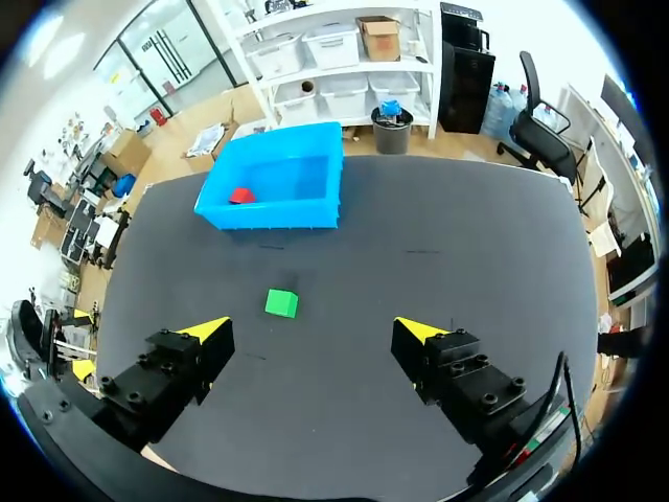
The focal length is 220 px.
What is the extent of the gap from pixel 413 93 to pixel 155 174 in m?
2.803

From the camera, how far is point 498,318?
207 millimetres

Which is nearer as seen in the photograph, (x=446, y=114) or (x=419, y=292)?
(x=419, y=292)

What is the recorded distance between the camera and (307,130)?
33.4cm

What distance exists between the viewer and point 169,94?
251.6 cm

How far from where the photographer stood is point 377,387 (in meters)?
0.215

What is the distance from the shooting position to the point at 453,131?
1282mm

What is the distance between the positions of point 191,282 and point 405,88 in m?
1.444

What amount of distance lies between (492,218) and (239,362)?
0.430 metres

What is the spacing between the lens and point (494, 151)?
1.129 metres

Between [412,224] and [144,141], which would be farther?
[144,141]

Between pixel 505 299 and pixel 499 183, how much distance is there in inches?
8.05

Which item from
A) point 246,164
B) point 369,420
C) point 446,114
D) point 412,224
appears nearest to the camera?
point 369,420

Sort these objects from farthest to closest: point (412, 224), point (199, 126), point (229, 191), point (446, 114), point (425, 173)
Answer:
1. point (199, 126)
2. point (446, 114)
3. point (229, 191)
4. point (425, 173)
5. point (412, 224)

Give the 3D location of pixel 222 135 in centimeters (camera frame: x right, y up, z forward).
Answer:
(-76.3, 83.1, 142.7)

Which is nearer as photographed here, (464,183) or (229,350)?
(229,350)

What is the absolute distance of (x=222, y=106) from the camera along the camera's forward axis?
7.663 ft

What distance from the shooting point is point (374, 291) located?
0.877 feet

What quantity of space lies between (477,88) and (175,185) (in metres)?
1.681

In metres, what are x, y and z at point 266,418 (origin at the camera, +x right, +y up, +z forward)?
(-0.074, -0.234, 0.220)

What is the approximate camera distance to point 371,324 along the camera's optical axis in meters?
0.251

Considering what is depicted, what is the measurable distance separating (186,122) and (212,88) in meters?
0.771

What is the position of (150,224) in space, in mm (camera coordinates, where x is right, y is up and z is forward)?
(-446, 51, 446)
